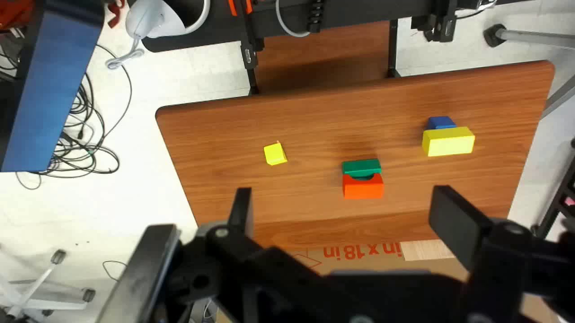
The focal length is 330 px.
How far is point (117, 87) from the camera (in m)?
1.355
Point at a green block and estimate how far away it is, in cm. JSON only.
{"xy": [358, 168], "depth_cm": 55.0}
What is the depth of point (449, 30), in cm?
42.1
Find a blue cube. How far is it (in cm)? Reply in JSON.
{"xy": [438, 122], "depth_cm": 50.4}
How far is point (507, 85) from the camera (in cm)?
48.7
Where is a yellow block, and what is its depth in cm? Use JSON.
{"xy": [446, 141], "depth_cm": 47.2}
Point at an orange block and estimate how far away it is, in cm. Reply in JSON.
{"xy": [360, 189], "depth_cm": 54.3}
